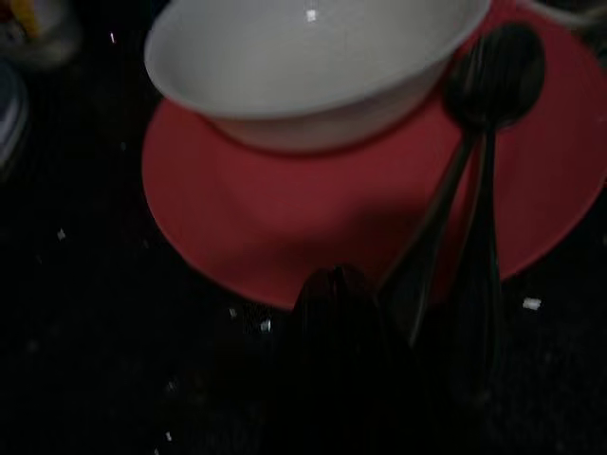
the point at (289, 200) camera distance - 0.183 m
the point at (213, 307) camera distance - 0.165 m
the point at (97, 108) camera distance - 0.266 m
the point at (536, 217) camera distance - 0.146 m
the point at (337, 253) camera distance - 0.161 m
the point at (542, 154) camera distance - 0.162 m
